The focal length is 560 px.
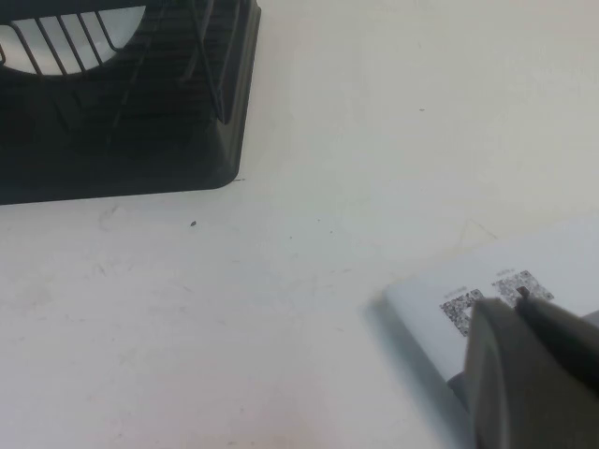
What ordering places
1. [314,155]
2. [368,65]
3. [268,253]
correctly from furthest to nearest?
[368,65]
[314,155]
[268,253]

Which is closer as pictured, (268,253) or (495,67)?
(268,253)

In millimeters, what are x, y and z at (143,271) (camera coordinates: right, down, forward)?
(-83, 23, 317)

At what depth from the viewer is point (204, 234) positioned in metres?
0.334

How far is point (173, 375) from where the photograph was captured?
0.862 feet

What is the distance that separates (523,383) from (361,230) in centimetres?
24.1

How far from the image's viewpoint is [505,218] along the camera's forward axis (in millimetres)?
315

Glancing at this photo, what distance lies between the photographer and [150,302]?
0.298m

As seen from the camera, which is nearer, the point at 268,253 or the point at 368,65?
the point at 268,253

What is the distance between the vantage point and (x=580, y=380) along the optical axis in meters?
0.087

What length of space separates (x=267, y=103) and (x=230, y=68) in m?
0.038

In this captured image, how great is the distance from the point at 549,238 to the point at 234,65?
262mm

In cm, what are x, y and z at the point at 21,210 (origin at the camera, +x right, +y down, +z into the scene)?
(-17.7, -1.4, 37.4)

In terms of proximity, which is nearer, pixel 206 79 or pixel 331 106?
pixel 206 79

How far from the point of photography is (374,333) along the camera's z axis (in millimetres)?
268

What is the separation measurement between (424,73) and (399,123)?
0.073m

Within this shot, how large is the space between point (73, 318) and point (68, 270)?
3.9cm

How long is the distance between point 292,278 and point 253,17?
12.43 inches

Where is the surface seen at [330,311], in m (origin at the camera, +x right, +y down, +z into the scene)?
(0.019, 0.040, 0.280)

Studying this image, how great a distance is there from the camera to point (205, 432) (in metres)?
0.240

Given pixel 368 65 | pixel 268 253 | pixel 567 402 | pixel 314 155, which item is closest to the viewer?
pixel 567 402

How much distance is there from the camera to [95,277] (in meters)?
0.318

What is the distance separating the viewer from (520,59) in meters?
0.446
